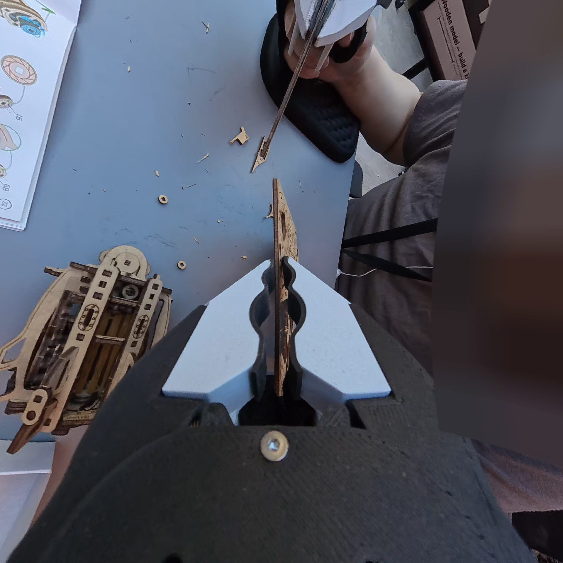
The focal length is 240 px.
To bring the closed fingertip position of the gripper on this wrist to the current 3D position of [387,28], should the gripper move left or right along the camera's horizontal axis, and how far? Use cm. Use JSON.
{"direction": "right", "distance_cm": 84.6}

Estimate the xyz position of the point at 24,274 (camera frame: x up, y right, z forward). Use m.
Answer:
(0.004, -0.170, 0.156)

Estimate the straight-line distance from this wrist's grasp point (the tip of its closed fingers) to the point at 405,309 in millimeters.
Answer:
233

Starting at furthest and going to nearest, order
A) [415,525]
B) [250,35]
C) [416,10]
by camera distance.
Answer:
1. [416,10]
2. [250,35]
3. [415,525]

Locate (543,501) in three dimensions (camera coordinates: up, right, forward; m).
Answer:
(-0.195, 0.233, 0.209)

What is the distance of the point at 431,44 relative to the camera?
1.940 feet

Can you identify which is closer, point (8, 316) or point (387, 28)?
point (8, 316)

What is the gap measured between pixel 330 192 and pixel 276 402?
298 mm

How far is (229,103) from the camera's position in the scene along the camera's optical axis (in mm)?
249

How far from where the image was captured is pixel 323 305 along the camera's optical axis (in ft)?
0.313

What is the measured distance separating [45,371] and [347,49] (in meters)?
0.313

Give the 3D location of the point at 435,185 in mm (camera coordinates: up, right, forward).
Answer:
(126, 202, 311)

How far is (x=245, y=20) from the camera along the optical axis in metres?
0.261

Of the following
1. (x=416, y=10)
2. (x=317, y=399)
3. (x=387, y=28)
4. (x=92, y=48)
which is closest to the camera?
(x=317, y=399)

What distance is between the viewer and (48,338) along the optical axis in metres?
0.121

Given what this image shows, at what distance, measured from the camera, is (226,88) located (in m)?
0.247

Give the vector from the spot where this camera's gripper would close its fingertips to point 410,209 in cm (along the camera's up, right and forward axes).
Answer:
(8.4, 17.7, 17.1)

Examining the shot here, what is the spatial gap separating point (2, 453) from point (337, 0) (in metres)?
0.338

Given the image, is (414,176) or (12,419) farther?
(414,176)

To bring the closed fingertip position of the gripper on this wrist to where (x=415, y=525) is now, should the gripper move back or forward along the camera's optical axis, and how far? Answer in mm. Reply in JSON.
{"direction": "back", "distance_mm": 113}

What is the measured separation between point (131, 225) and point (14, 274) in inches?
3.02

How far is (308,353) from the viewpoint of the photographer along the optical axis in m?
0.075

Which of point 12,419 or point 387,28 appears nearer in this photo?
point 12,419

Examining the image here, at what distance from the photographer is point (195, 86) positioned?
0.227 m

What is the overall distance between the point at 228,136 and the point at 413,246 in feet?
0.858

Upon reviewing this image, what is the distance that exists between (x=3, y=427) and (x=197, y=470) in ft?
0.657

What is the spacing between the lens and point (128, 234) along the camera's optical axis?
0.193 m
